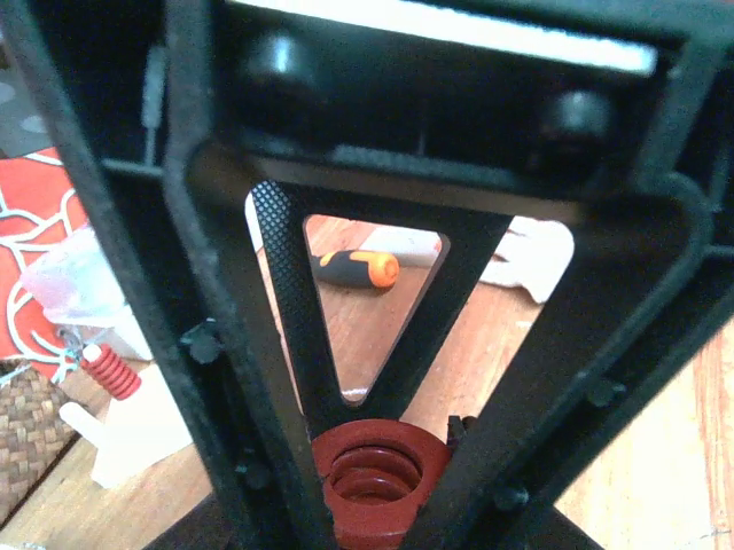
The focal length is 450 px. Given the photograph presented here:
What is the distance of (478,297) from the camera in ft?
1.272

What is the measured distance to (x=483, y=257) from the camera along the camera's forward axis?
10.6 cm

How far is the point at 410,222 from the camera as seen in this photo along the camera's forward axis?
106mm

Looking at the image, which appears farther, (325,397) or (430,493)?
(325,397)

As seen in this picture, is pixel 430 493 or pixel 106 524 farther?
pixel 106 524

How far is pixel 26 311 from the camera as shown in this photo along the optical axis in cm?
54.9

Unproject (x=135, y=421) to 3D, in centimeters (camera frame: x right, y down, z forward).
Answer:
(-21.7, 12.7, 40.2)

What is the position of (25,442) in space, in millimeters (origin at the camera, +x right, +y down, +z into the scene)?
(-305, 142, 385)

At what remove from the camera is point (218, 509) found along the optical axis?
0.061 metres

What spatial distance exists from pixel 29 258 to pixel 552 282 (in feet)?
1.994

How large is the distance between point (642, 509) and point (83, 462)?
44.7 cm

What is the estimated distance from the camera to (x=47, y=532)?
0.355 m

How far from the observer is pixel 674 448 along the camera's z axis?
0.236 meters

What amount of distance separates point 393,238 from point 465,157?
0.443 metres

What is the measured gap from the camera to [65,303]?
18.74 inches

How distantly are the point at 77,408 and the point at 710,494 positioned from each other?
0.418m

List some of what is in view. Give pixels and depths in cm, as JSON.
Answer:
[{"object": "small red spring", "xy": [111, 370], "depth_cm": 41.9}, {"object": "orange-handled screwdriver", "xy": [358, 267], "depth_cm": 43.7}, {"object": "large spring", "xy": [373, 479], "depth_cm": 8.6}, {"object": "wicker basket", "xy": [23, 441], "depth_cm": 38.4}]

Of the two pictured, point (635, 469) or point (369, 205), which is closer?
point (369, 205)
